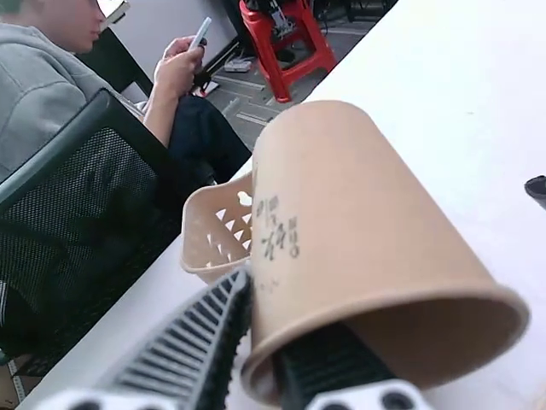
The photo places the tan paper cup at x=367, y=222 at a depth of 99mm.
The photo places pixel x=115, y=39 at a depth of 1650mm.
The photo places pixel x=21, y=107 at a depth of 552mm.
